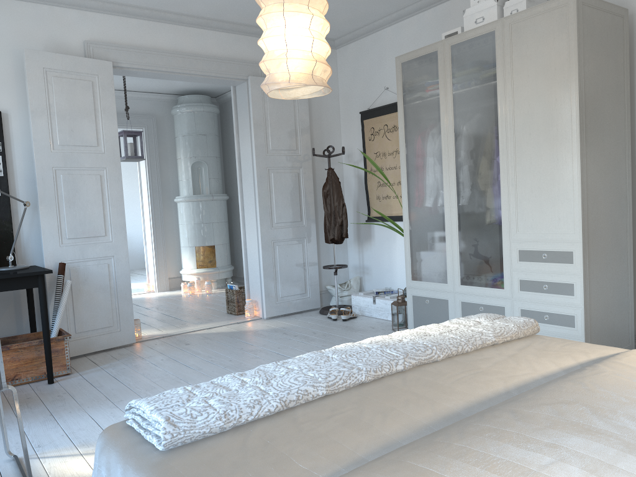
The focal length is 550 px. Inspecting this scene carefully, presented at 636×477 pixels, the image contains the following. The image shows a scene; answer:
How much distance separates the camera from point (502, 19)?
3.45 m

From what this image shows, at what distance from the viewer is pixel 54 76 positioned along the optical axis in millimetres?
4174

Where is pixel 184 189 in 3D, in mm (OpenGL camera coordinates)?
(-1875, 828, -7750)

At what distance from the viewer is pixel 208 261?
7731mm

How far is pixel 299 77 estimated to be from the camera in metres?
2.40

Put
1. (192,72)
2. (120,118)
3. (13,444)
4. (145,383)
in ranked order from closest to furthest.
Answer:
(13,444) < (145,383) < (192,72) < (120,118)

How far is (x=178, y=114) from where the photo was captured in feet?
25.2

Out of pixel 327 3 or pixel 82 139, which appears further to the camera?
pixel 82 139

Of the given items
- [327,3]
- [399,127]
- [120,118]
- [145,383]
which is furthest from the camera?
[120,118]

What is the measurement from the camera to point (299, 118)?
5.57m

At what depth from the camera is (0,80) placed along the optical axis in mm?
4086

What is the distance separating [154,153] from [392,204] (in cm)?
397

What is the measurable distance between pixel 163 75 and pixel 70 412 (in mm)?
3045

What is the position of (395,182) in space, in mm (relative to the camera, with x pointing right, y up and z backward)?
(751, 638, -5348)

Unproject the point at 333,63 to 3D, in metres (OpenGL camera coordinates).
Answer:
(0.17, 1.99, -5.91)

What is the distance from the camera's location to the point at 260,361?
3.91 m

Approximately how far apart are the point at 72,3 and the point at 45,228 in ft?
5.85

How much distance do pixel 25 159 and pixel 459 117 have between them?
4.47 meters

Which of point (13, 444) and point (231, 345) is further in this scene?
point (231, 345)

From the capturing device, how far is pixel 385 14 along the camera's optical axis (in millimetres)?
5130

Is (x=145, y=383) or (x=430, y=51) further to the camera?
(x=430, y=51)

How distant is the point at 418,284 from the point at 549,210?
48.1 inches

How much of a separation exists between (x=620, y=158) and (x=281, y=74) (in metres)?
2.28
